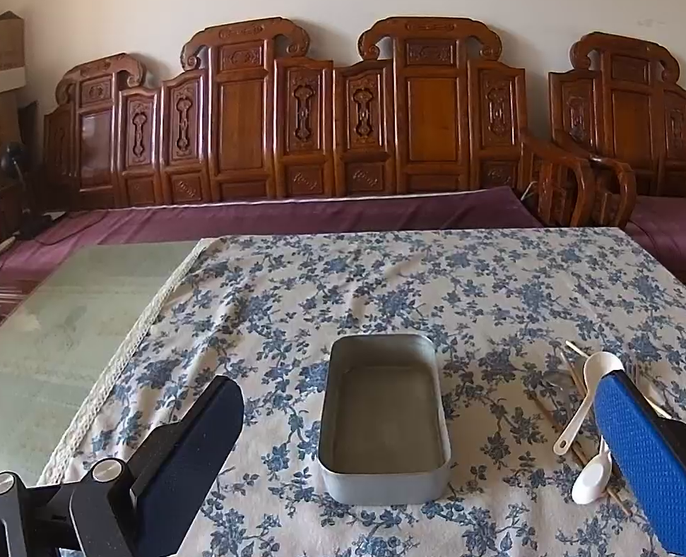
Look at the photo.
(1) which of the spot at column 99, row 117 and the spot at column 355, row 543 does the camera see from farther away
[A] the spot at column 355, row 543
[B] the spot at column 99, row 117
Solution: B
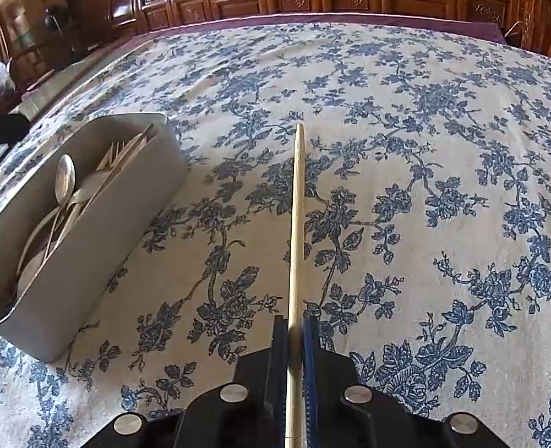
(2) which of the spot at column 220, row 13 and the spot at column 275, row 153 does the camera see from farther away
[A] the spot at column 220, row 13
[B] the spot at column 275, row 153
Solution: A
